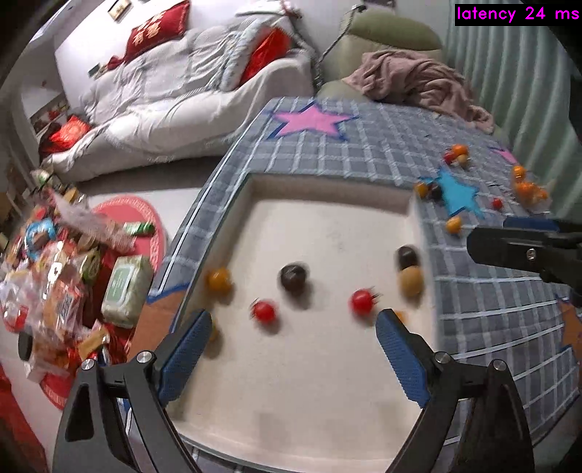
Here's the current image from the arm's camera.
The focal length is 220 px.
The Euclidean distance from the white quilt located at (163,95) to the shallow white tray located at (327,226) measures 1785 mm.
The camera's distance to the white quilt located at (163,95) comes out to 1184 mm.
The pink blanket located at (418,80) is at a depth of 659 mm.
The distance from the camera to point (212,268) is 205 mm.
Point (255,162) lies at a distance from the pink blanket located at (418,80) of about 910 mm.
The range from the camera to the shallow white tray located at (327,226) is 249 mm.
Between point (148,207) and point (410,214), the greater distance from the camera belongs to point (148,207).
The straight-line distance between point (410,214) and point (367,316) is 141 mm.
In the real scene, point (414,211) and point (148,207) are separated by 704 mm, point to point.
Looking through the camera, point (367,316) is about 186 mm away.
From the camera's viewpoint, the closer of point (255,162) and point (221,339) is point (221,339).
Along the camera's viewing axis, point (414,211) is 231 mm out.
